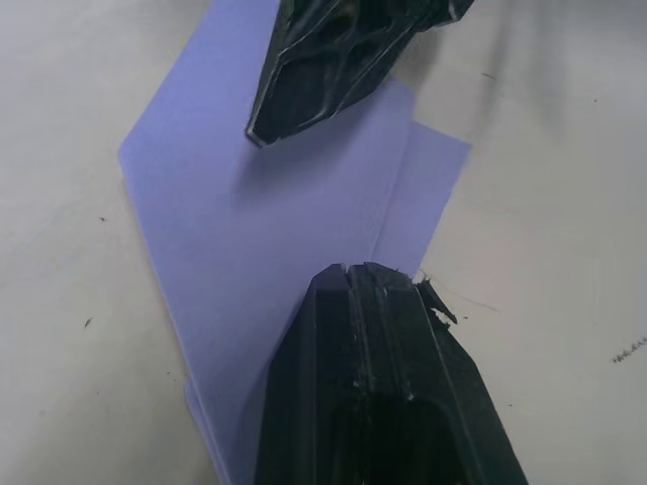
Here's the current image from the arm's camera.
Q1. Of the point at (353, 344) and the point at (67, 431), which one is farther from the camera?
A1. The point at (67, 431) is deeper.

Q2. Give me the direct distance from the point at (399, 364) to the point at (406, 248). In metres, please. No need to be exact.
A2. It comes to 0.05 meters.

Q3. How far is the point at (399, 364) from me, looking through this camera? In metres, please. No need to be exact.
A3. The depth is 0.06 meters.

